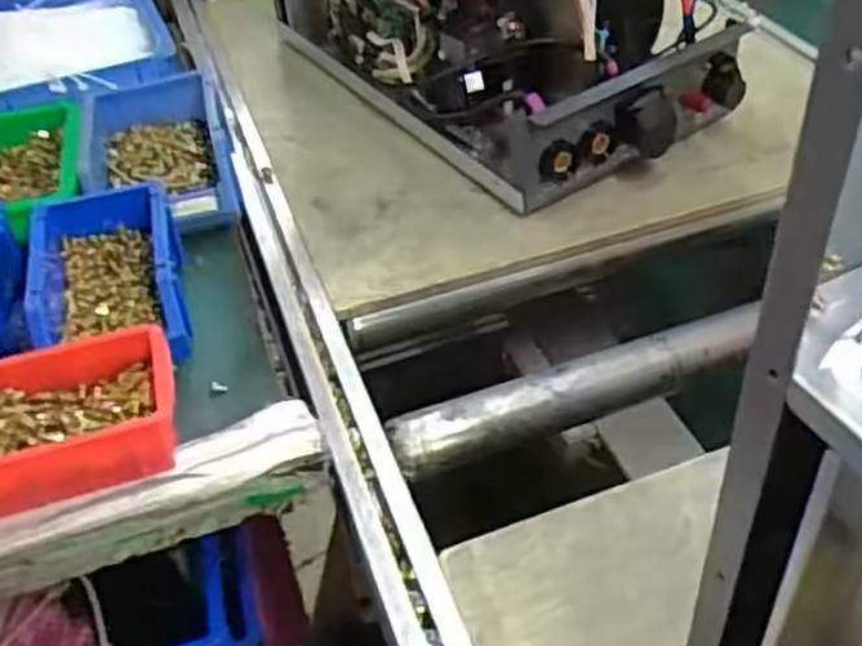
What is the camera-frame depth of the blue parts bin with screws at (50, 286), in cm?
67.6
